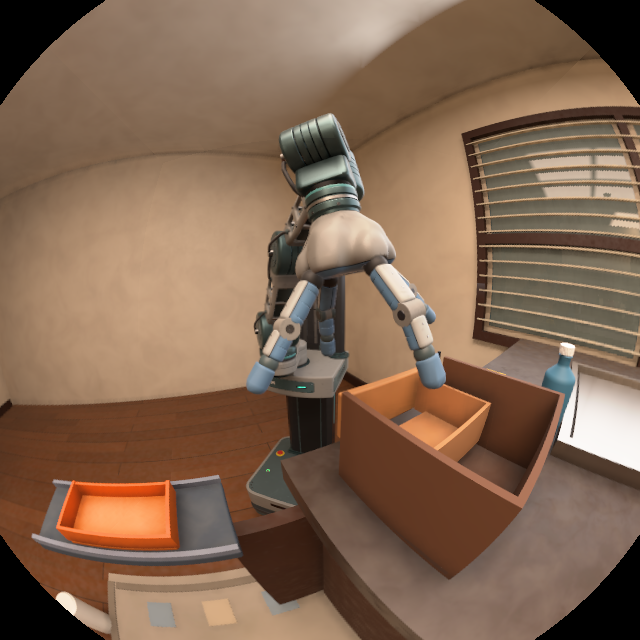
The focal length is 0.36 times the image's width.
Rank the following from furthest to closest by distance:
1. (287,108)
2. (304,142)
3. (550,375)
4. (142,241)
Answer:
(142,241)
(287,108)
(550,375)
(304,142)

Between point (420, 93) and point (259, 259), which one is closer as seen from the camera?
point (420, 93)

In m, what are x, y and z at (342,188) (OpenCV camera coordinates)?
(0.023, -0.133, 0.209)

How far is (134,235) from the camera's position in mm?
1695

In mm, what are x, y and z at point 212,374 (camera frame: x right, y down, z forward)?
(-1183, 600, 2320)

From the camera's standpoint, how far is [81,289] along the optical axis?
57.86 inches

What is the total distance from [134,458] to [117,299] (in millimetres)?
1526

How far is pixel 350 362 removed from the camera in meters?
2.640

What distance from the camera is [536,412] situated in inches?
8.20

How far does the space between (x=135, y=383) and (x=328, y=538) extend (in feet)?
8.780

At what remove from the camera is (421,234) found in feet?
5.173

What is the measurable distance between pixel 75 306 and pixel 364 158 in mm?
3422

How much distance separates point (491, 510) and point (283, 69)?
1.985 m

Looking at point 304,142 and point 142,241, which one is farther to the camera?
point 142,241

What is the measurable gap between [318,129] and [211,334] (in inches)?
94.07

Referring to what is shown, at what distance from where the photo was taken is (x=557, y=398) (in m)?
0.181

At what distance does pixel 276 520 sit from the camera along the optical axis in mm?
305

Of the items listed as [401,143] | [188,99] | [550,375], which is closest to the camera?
[550,375]

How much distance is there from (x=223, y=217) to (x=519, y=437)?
2.612 metres

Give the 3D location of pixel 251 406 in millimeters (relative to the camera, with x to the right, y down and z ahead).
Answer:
(-671, 847, 2100)

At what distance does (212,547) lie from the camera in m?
0.143

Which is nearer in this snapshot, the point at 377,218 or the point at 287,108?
the point at 287,108

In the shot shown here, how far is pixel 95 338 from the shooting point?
1.618 m
